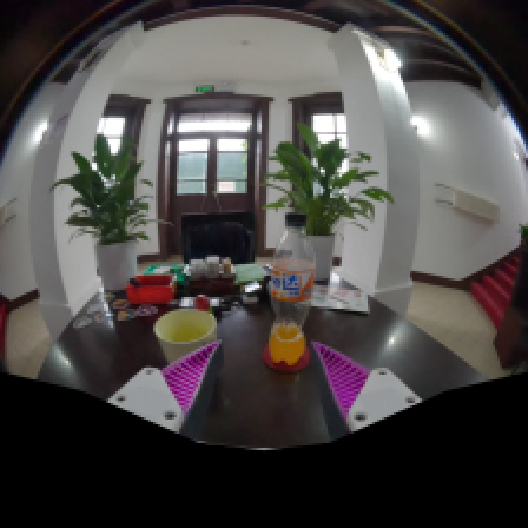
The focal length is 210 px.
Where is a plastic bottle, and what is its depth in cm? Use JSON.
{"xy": [293, 260], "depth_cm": 27.0}
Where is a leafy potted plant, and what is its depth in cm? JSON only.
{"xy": [326, 206], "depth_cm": 67.0}
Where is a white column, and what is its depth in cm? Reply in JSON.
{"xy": [378, 260], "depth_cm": 118.2}
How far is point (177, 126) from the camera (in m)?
2.985
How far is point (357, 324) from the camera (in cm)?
43.7
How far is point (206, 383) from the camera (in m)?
0.095
